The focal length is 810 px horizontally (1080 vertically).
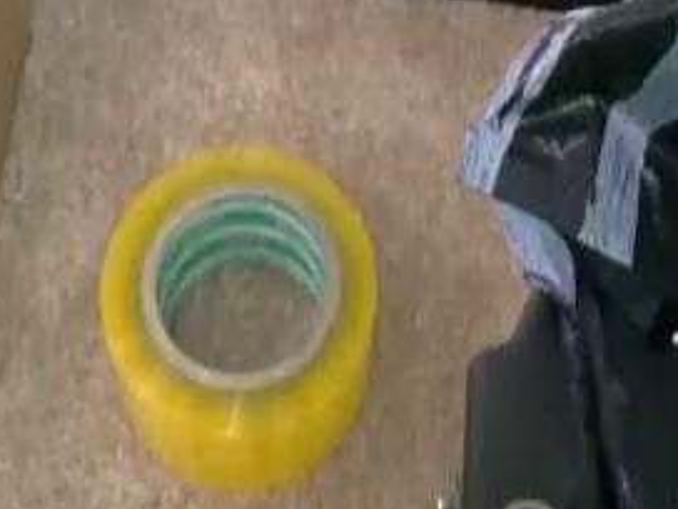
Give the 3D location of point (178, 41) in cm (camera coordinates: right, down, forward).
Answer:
(-8.1, -8.4, 45.8)

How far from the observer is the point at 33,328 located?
406 millimetres

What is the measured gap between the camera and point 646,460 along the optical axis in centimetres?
9.7

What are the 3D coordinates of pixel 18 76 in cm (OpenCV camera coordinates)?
(-15.4, -6.5, 44.3)

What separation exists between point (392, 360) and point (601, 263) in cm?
28.1

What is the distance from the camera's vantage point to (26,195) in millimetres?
428

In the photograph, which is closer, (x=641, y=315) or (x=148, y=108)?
(x=641, y=315)

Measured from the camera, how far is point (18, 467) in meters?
0.379

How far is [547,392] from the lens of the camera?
11.3cm

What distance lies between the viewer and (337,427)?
37.1 cm

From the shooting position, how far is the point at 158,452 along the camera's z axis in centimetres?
37.5

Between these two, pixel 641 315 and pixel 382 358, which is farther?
pixel 382 358

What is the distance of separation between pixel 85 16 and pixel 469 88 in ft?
0.669

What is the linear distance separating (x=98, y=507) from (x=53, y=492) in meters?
0.020

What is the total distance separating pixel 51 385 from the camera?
394 millimetres

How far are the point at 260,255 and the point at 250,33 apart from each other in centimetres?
9.8

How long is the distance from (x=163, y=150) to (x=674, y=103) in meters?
0.349

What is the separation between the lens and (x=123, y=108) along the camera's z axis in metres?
0.444

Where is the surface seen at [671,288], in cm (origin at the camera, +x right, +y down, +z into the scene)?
(5.1, 0.4, 11.8)

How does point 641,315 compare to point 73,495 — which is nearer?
point 641,315

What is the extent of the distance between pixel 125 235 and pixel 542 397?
0.297 metres
